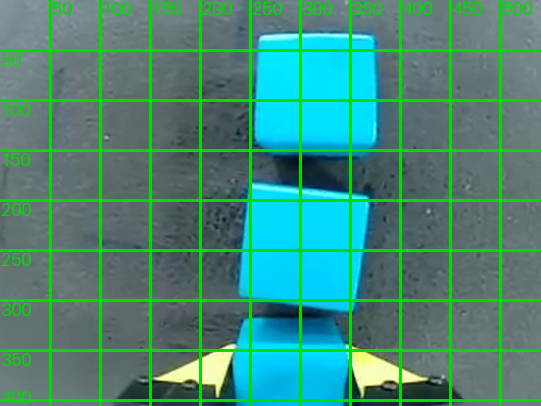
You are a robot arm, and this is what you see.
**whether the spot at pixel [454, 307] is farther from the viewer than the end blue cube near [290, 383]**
Yes.

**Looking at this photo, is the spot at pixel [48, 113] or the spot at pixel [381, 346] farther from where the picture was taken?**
The spot at pixel [48, 113].

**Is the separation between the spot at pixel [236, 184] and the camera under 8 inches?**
Yes.

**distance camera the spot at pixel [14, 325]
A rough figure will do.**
~6 inches.

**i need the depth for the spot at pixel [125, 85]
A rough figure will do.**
~5 inches.

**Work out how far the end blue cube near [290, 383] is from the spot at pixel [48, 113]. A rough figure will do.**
~6 inches.

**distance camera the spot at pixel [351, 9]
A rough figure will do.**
~4 inches.

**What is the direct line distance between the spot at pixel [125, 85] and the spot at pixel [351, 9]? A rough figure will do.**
~4 inches.

